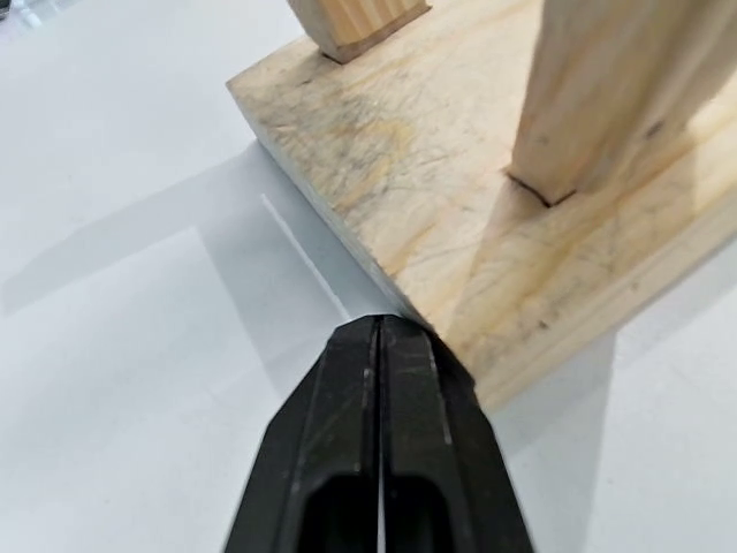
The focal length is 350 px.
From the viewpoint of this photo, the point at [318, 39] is 130 mm away.
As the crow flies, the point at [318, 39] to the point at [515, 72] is 75 mm.
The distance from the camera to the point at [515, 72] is 100 mm.
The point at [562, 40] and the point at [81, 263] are 183 mm apart.
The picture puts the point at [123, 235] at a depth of 152 mm.
